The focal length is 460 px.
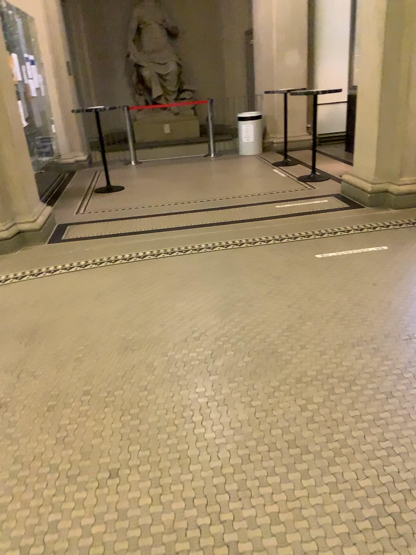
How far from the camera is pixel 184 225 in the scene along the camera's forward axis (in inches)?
186

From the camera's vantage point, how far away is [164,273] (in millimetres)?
3613

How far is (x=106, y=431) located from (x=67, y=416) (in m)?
0.23

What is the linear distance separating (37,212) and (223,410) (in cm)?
330

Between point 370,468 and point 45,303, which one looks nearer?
point 370,468

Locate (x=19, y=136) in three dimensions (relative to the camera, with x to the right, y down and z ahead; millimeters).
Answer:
(-1764, -1268, 4320)

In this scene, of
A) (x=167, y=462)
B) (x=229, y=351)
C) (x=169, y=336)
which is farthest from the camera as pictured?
(x=169, y=336)

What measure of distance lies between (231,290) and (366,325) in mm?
959

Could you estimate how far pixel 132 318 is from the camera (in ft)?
9.63

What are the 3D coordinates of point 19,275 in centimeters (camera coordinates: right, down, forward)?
(-153, 3, 374)

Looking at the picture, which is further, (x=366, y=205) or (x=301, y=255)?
(x=366, y=205)

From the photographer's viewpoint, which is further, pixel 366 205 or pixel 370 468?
pixel 366 205

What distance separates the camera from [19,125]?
4.36 m

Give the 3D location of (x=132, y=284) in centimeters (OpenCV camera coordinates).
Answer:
(-56, 9, 346)

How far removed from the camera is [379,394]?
207 centimetres

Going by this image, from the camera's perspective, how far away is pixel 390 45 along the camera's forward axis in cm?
433

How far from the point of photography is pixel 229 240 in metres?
4.17

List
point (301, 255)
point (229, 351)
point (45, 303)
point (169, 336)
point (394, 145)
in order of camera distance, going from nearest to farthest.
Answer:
point (229, 351) < point (169, 336) < point (45, 303) < point (301, 255) < point (394, 145)

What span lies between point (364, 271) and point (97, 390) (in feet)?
6.84

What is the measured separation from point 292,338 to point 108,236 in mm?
2552

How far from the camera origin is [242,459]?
1773mm

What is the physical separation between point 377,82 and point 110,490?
14.2 ft

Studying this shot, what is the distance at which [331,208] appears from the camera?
491 centimetres
